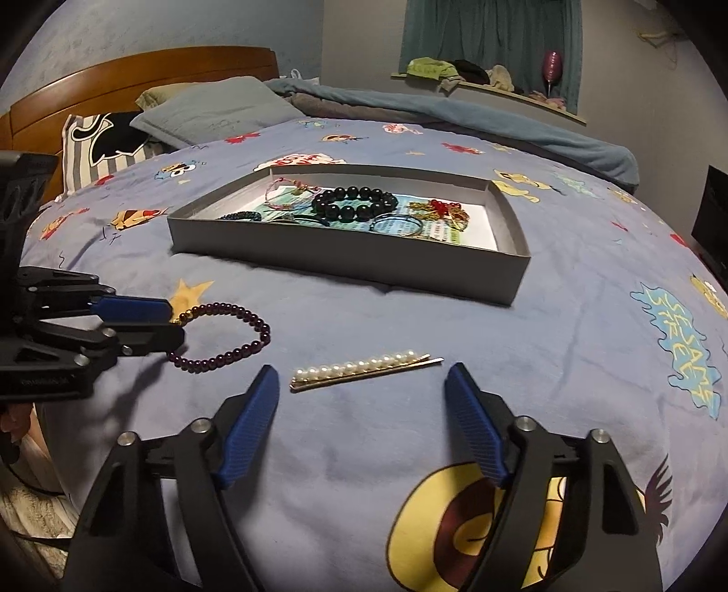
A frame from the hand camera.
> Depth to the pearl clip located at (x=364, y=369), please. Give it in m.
0.123
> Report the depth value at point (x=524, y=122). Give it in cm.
84.2
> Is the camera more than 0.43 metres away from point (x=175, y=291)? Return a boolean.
false
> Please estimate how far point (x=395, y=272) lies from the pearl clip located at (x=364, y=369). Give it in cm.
7.0
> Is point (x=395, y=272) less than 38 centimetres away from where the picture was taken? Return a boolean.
true
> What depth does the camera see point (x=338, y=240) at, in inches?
6.6
